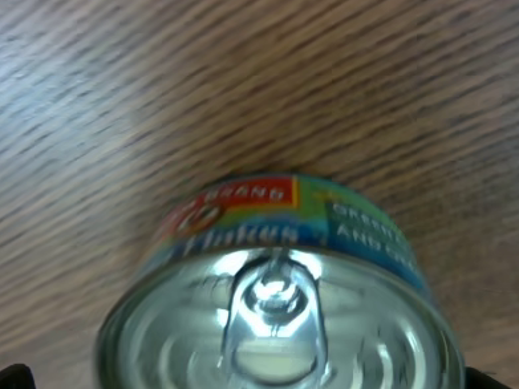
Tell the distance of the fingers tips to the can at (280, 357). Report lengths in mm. 16
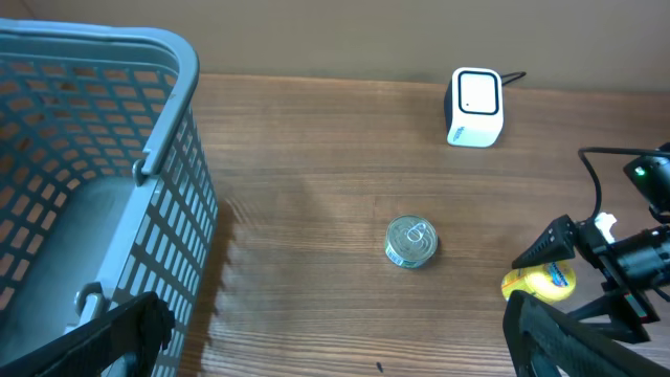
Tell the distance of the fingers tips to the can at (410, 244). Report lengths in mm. 418
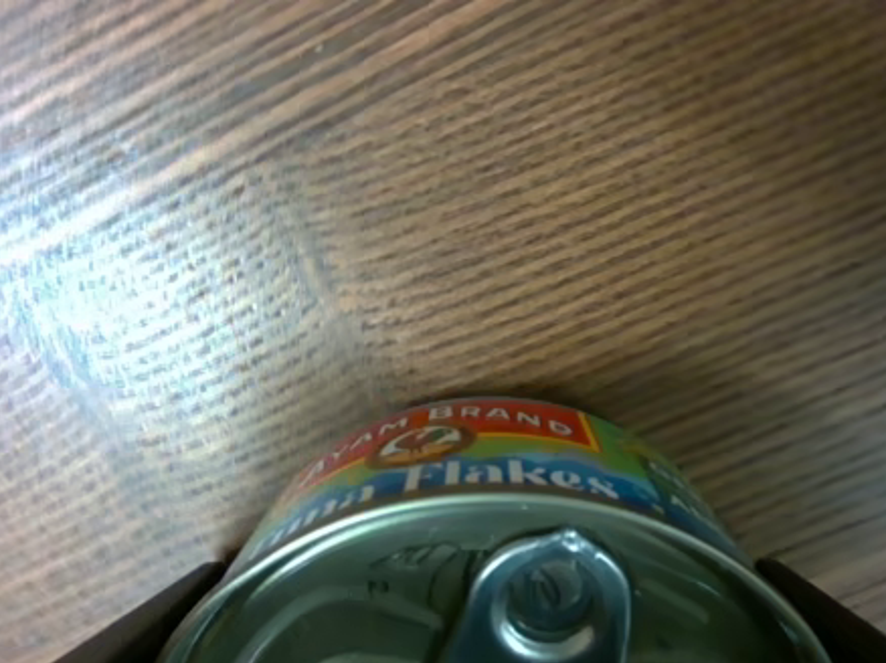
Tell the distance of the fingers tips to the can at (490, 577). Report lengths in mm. 37
